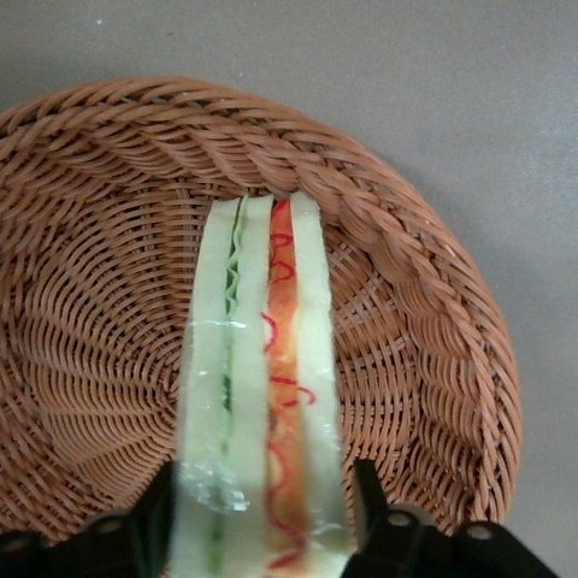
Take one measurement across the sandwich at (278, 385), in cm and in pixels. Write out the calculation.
True span ≈ 5.1 cm
Edge pixels: (181, 385), (335, 385)
Span in the image = 335 - 181 = 154 px
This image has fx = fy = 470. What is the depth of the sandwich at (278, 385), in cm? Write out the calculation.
Depth = focal length × true span / span in the image = 470 × 5.1 / 154 = 15.6 cm
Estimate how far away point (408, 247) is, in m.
0.166
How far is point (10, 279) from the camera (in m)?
0.230
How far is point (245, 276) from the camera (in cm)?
17.0
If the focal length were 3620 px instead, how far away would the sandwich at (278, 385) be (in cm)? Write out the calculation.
Depth = focal length × true span / span in the image = 3620 × 5.1 / 154 = 119.9 cm
